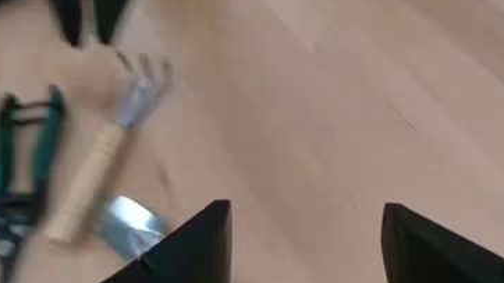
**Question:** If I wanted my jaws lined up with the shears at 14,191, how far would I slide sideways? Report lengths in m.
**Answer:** 0.197m to the left.

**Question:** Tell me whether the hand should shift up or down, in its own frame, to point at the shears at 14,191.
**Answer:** Down.

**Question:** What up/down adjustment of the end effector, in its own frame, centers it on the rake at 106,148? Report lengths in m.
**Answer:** 0.059m down.

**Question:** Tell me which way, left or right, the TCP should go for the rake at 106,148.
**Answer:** Left.

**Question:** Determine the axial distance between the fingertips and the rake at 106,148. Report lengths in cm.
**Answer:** 20.5cm.

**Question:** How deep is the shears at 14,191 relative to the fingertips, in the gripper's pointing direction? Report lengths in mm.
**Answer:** 200mm.

